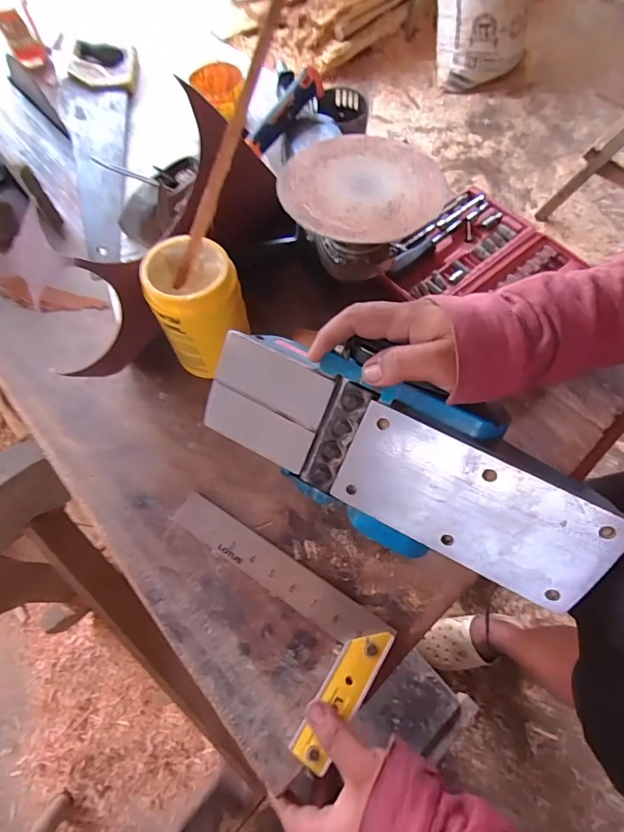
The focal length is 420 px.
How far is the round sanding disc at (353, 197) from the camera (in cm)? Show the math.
Opposite edges: (276, 194), (452, 195)
Actual size ≈ 18.9 cm
Size in pixels = √((452 − 276)² + (195 − 194)²) = 176 px
Depth = focal length × actual size / size in pixels = 420 × 18.9 / 176 = 45.1 cm
